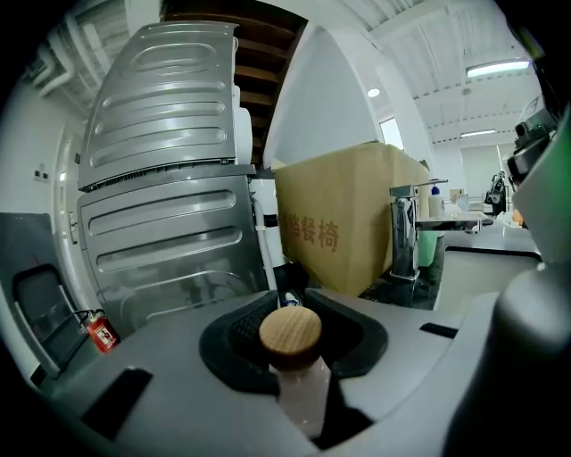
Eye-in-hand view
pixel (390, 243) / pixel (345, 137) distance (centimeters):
90.7
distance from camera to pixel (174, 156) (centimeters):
24.4
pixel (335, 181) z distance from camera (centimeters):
33.3
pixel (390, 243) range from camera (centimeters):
25.9
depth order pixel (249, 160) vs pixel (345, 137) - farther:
pixel (345, 137)
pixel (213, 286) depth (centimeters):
29.7
